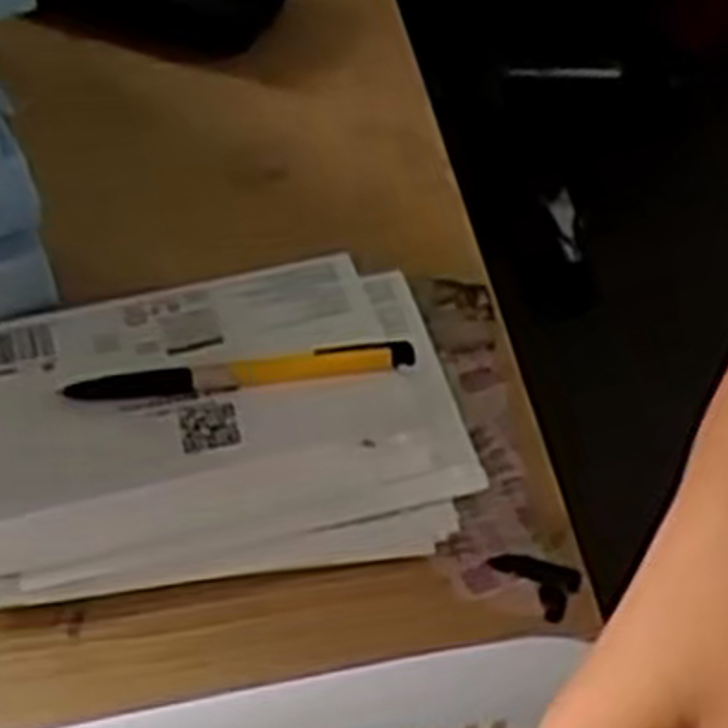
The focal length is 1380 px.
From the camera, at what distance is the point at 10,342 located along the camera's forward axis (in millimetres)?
592

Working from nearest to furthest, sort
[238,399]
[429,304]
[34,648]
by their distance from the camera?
[34,648]
[238,399]
[429,304]

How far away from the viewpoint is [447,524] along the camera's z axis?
53.4cm

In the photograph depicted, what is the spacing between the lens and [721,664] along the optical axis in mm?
273

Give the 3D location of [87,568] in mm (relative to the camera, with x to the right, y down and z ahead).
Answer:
(-101, 75, 514)

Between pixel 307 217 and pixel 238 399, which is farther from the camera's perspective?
pixel 307 217

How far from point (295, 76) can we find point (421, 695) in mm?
414

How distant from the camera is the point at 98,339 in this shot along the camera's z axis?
58.9 cm

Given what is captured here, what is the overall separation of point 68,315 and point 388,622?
19.9cm

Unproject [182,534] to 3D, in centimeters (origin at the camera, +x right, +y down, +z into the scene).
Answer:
(-6.7, 6.3, 51.9)

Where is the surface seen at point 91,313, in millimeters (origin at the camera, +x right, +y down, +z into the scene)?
(-117, -22, 601)

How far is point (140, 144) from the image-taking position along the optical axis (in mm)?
671

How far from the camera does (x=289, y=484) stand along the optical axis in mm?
523

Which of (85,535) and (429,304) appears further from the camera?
(429,304)

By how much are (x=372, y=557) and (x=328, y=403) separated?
0.064m

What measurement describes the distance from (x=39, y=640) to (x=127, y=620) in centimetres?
3.2

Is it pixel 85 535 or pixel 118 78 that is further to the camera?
pixel 118 78

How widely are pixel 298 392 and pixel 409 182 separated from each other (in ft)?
0.481

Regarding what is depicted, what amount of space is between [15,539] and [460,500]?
0.168 meters

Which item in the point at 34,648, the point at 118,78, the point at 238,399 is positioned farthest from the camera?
the point at 118,78

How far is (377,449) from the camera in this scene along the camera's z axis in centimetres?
52.7

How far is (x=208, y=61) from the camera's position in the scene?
2.389 feet

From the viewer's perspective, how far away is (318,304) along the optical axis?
600 millimetres
